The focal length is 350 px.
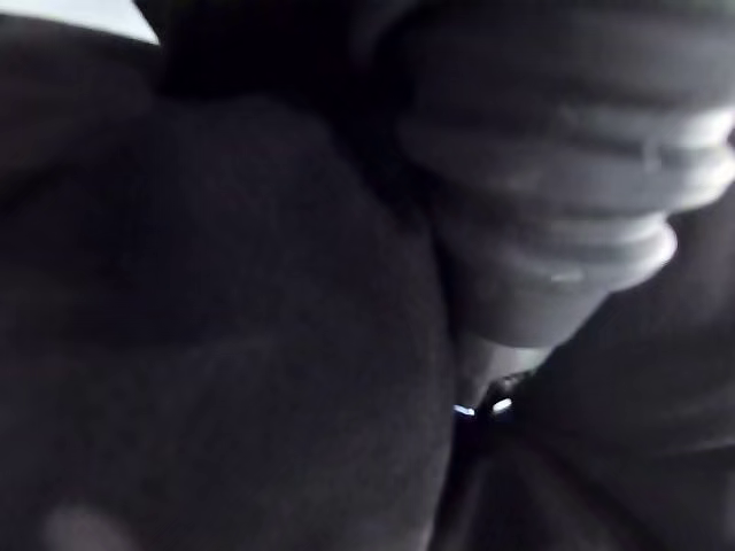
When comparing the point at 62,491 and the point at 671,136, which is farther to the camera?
the point at 671,136

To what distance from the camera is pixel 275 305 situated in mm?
62

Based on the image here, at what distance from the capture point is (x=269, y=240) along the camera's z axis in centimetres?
6.3

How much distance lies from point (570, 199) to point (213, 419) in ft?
0.24

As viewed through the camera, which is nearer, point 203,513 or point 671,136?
point 203,513

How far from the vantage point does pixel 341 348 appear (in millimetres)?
61

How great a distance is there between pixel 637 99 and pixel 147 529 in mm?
108

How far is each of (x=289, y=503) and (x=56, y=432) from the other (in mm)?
33

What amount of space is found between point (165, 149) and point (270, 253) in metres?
0.03

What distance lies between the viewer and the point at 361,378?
61 millimetres

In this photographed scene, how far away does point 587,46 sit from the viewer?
2.51 inches

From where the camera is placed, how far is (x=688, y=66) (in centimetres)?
6.2

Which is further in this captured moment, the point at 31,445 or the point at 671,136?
the point at 671,136

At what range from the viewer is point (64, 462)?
0.04 metres

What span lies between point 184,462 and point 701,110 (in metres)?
0.11

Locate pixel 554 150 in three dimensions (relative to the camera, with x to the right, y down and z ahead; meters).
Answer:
(0.032, -0.025, 0.063)

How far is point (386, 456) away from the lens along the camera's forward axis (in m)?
0.06

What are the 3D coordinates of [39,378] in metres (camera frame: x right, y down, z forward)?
(-0.045, 0.012, 0.046)

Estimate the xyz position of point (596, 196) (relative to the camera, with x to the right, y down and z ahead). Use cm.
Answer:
(3.2, -1.3, 5.1)

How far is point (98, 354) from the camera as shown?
0.05 m

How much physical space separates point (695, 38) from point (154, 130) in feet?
0.32
